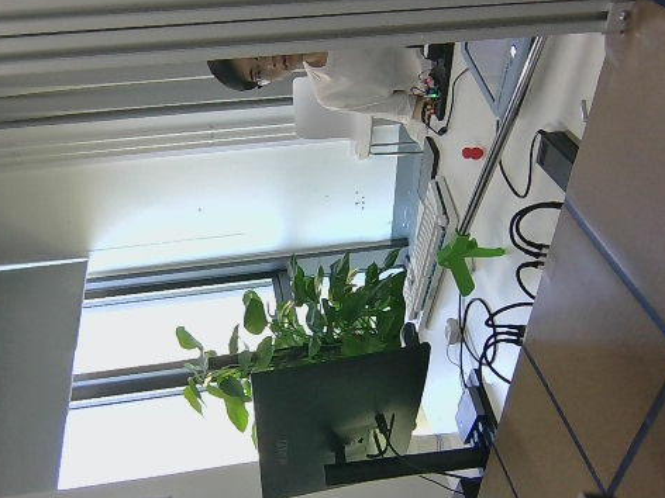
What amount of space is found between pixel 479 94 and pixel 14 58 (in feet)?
2.67

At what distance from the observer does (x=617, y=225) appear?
0.66 meters

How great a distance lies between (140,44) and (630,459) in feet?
2.02

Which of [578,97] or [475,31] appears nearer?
[475,31]

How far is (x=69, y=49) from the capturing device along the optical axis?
1.681ft

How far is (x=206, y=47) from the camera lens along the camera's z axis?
534 mm

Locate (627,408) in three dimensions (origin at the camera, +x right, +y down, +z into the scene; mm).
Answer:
(303, 164, 670)

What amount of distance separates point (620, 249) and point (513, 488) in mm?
497

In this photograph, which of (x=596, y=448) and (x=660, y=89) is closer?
(x=660, y=89)

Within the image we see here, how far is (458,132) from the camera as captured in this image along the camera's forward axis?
126.2 centimetres

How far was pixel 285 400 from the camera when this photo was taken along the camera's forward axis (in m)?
1.12

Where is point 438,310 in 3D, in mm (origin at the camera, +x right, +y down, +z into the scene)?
(244, 141, 1506)

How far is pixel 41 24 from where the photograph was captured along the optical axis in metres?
0.50

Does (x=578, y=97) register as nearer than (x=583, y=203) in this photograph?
No

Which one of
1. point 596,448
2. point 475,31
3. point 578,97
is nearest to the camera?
point 475,31

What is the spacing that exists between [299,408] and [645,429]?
632mm

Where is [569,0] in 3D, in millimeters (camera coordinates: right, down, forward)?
(203, -212, 571)

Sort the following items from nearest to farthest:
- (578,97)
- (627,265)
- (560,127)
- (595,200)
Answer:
(627,265), (595,200), (578,97), (560,127)

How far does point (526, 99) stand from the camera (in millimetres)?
974

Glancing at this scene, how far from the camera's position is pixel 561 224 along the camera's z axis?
0.77m

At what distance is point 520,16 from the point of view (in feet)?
1.87

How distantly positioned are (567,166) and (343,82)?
909 millimetres

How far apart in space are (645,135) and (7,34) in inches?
21.28
